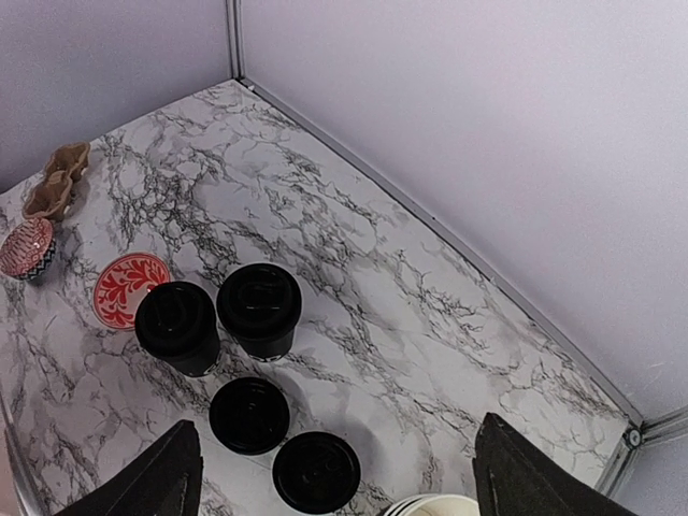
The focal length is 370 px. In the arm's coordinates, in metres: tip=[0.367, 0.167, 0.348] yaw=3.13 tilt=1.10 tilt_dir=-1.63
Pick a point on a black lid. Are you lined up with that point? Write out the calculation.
Black lid: pixel (316, 468)
Spot straight below the gripper: (312, 480)
Error right in the picture ≈ 0.005 m
Error up in the picture ≈ 0.014 m
Picture right, in the arm's axes = (cos(yaw), sin(yaw)) = (cos(3.13), sin(3.13)) = (-1.000, 0.012)
Picture up, in the arm's axes = (-sin(yaw), cos(yaw)) = (-0.012, -1.000)
Move = error right × picture right + error up × picture up = 0.005 × (-1.000, 0.012) + 0.014 × (-0.012, -1.000) = (-0.005, -0.014) m
Target = tip + move = (0.367, 0.167) + (-0.005, -0.014) = (0.362, 0.153) m
Length of the move = √((-0.005)² + (-0.014)²) = 0.015 m
Lined up (within 0.02 m)? 0.015 < 0.02, so yes
